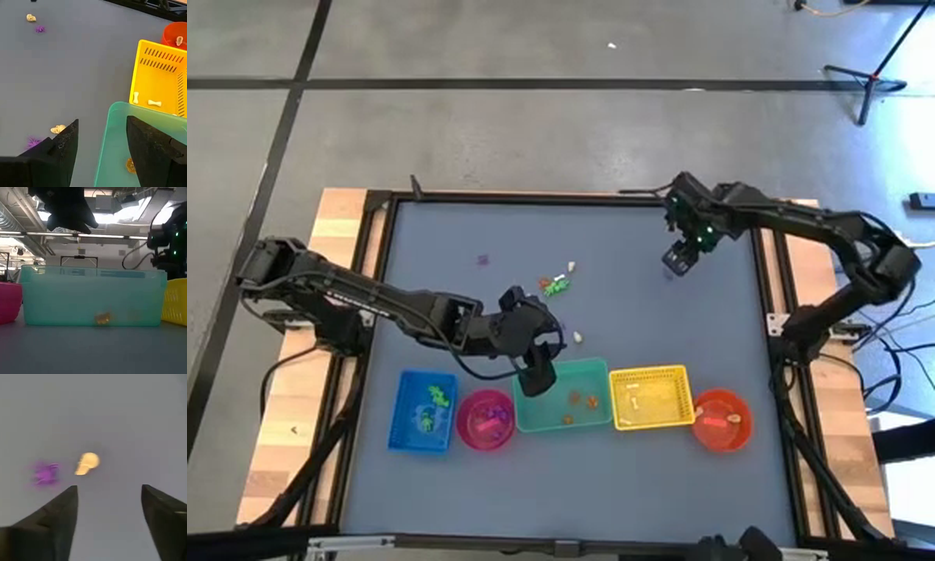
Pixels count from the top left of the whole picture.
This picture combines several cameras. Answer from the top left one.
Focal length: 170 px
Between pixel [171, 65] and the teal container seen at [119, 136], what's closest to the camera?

the teal container seen at [119, 136]

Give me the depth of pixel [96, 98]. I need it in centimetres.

31.5cm

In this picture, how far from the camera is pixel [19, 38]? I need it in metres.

0.370m

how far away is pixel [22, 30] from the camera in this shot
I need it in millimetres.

384mm

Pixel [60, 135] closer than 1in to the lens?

no

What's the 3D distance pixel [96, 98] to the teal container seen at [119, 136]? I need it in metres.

0.079m

